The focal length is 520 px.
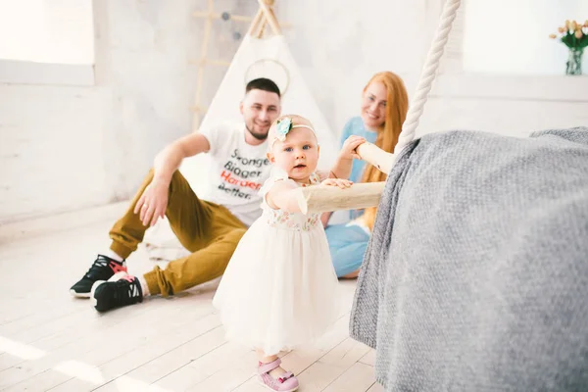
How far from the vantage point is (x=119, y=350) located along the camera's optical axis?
149 cm

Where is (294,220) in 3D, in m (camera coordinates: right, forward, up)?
(0.00, 1.30, -0.06)

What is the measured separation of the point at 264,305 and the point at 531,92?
2.20m

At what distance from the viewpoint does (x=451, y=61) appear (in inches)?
117

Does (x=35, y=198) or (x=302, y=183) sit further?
(x=35, y=198)

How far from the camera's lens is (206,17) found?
134 inches

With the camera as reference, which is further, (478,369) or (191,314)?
(191,314)

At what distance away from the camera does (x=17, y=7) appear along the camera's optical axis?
2639mm

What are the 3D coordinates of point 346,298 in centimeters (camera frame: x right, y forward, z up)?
(20, 195, -38)

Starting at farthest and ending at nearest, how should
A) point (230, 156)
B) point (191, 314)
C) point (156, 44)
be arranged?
point (156, 44)
point (230, 156)
point (191, 314)

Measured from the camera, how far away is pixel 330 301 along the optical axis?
1361 mm

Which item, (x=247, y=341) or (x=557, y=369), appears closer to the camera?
(x=557, y=369)

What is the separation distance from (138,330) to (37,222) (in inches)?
53.6

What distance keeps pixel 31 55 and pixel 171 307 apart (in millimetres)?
1714

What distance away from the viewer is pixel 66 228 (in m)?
2.81

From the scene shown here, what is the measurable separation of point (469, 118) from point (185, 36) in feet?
6.12

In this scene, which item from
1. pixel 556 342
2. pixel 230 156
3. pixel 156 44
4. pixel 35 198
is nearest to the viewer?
pixel 556 342

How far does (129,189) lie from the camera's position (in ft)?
10.5

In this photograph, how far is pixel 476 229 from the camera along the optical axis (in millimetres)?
698

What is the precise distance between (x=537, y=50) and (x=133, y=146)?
2.41 metres

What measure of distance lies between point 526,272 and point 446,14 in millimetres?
453

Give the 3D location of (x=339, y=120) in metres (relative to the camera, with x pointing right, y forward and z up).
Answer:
(0.30, 3.45, 0.50)

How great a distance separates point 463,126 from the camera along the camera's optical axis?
3012 millimetres
